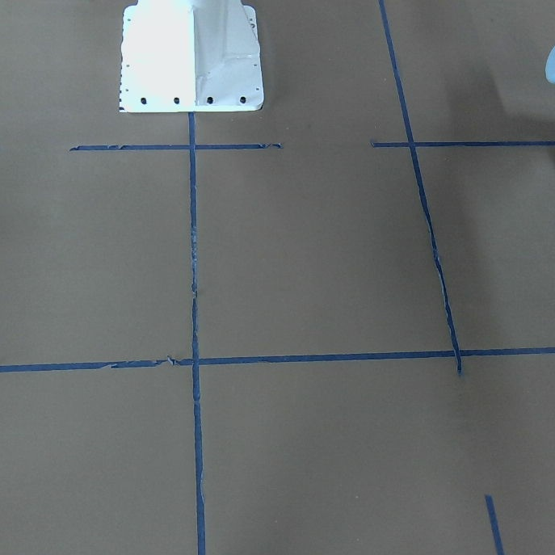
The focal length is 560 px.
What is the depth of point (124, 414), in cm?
80.1
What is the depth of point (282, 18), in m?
1.14
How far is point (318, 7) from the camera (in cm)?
115.7
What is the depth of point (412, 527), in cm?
75.3
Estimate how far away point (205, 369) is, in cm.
82.6
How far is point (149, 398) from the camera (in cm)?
81.0
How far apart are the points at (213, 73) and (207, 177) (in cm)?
22.0
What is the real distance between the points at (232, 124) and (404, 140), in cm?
31.7
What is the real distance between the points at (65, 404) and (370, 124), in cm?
72.6
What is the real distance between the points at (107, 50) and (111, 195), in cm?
33.6
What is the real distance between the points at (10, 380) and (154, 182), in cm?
40.3
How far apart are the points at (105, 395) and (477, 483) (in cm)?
54.1
